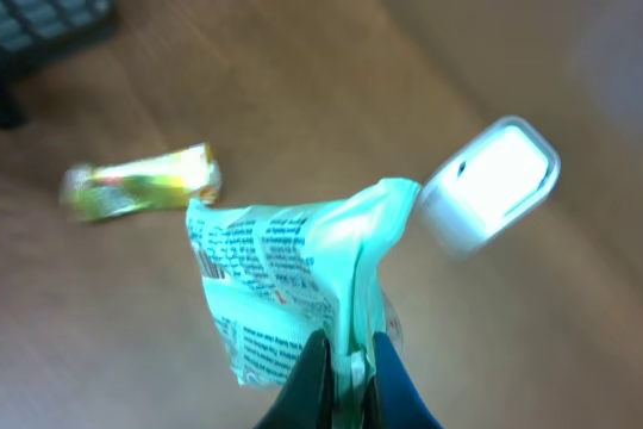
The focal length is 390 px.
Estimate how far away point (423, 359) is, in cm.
40.7
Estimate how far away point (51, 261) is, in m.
0.387
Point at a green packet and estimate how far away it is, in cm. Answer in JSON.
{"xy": [150, 184], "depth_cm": 38.0}
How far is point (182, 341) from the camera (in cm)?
37.8
